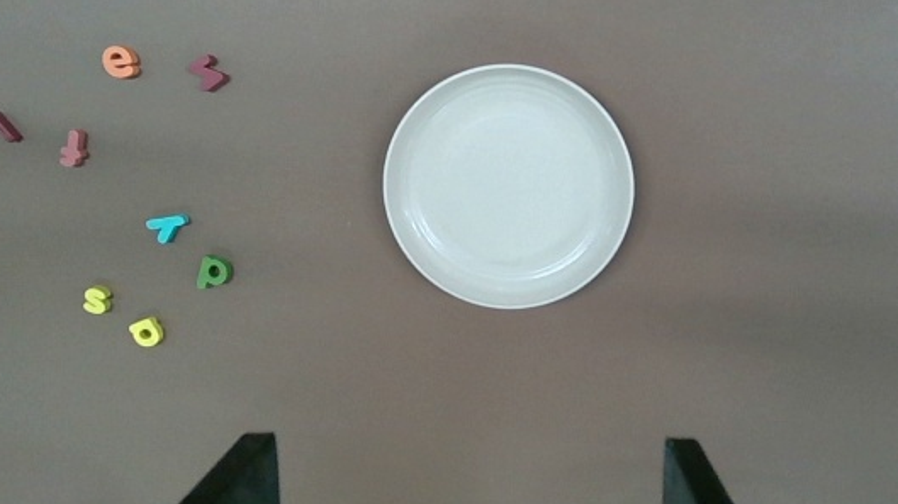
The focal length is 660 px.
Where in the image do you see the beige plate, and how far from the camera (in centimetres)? (x=508, y=185), 54.0cm
